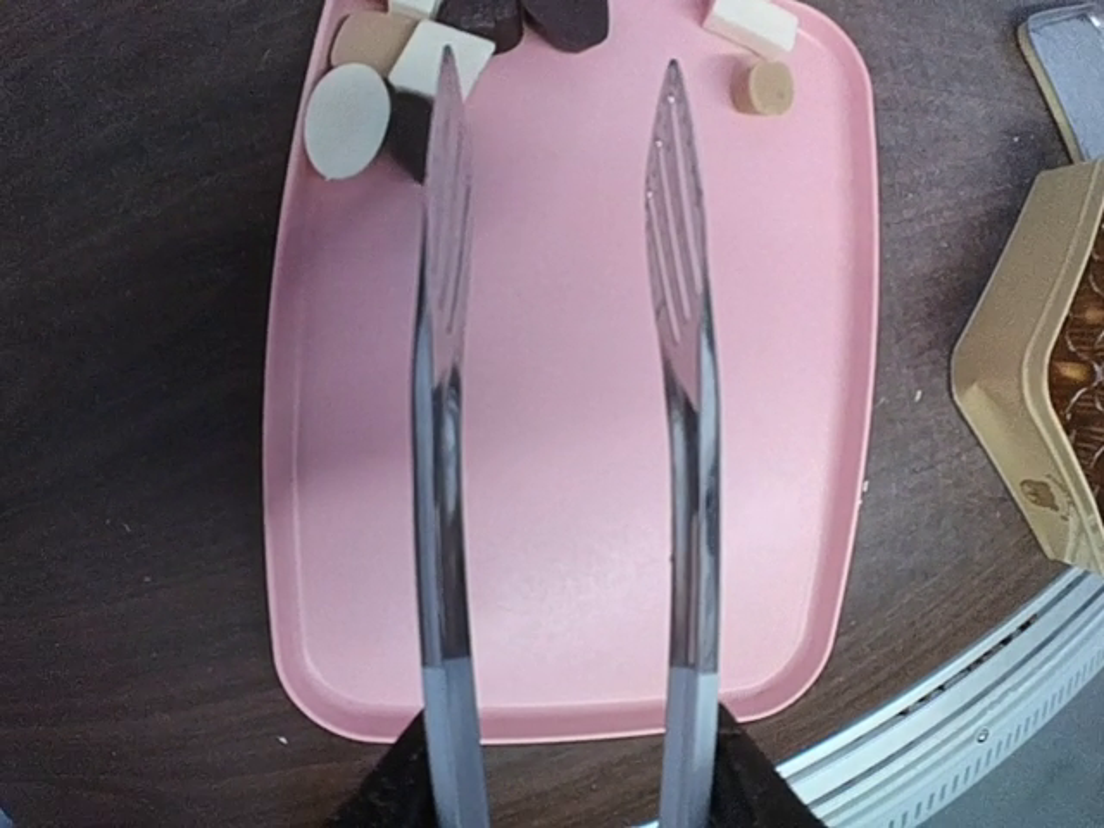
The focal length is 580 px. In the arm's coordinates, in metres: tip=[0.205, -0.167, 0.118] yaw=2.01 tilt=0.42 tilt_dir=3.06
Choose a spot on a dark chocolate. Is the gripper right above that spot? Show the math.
Dark chocolate: pixel (573, 25)
Spot straight below the gripper: (506, 562)
Error right in the picture ≈ 0.018 m
Error up in the picture ≈ 0.187 m
Picture right, in the arm's axes = (cos(yaw), sin(yaw)) = (cos(2.01), sin(2.01)) = (-0.425, 0.905)
Picture up, in the arm's axes = (-sin(yaw), cos(yaw)) = (-0.905, -0.425)
Move = error right · picture right + error up · picture up = 0.018 · (-0.425, 0.905) + 0.187 · (-0.905, -0.425) = (-0.177, -0.063) m
New position = tip + move = (0.205, -0.167) + (-0.177, -0.063) = (0.028, -0.230) m
Length of the move = √((-0.177)² + (-0.063)²) = 0.188 m
Lined up (within 0.02 m)? 0.188 ≥ 0.02, so no
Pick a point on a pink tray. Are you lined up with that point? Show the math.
Pink tray: pixel (564, 432)
Spot straight below the gripper: (506, 562)
Error right in the picture ≈ 0.020 m
Error up in the picture ≈ 0.046 m
Picture right, in the arm's axes = (cos(yaw), sin(yaw)) = (cos(2.01), sin(2.01)) = (-0.425, 0.905)
Picture up, in the arm's axes = (-sin(yaw), cos(yaw)) = (-0.905, -0.425)
Move = error right · picture right + error up · picture up = 0.020 · (-0.425, 0.905) + 0.046 · (-0.905, -0.425) = (-0.050, -0.001) m
New position = tip + move = (0.205, -0.167) + (-0.050, -0.001) = (0.155, -0.168) m
Length of the move = √((-0.050)² + (-0.001)²) = 0.050 m
Lined up (within 0.02 m)? 0.050 ≥ 0.02, so no
